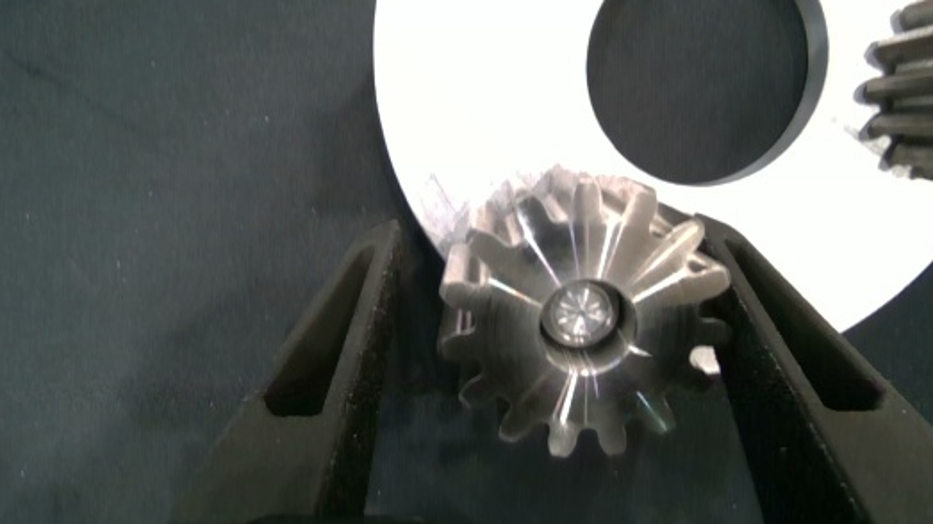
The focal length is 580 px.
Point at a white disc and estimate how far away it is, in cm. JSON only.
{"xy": [482, 88], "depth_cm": 11.7}
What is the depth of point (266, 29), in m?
0.126
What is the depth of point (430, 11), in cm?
11.5
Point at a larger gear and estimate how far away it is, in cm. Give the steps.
Location: (580, 328)
Edge pixels: (443, 294), (724, 337)
Size in the image = √((724 − 443)² + (337 − 294)²) = 284 px
True size ≈ 4.8 cm
Depth = focal length × true size ÷ size in the image = 580 × 4.8 ÷ 284 = 9.8 cm
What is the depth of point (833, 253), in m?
0.126
